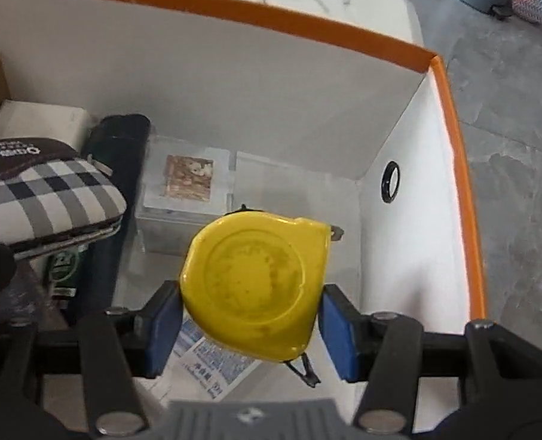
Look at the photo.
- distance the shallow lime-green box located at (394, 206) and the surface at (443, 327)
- I can't tell, because I don't see any shallow lime-green box.
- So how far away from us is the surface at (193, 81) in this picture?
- 232 millimeters
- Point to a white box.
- (39, 124)
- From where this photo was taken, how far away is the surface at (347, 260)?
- 266 millimeters
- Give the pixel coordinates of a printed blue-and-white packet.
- (209, 363)
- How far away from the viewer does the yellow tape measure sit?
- 142 millimeters
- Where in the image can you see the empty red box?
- I'd need a view that shows the empty red box, and this one doesn't.
